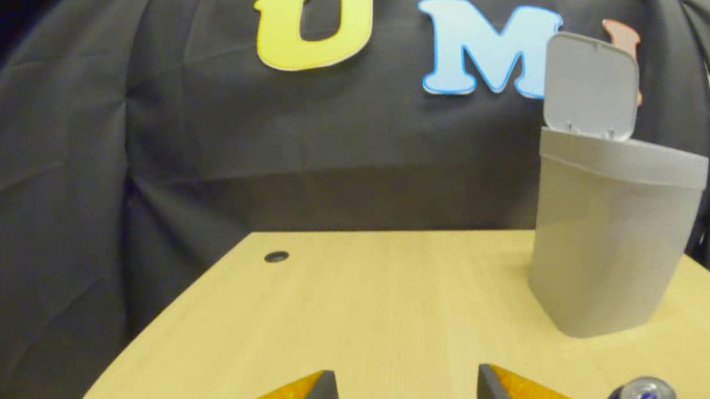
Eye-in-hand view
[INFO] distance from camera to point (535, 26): 0.582 meters
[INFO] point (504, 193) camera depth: 0.731 meters
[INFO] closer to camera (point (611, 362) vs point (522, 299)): point (611, 362)
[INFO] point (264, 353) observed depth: 0.356 meters
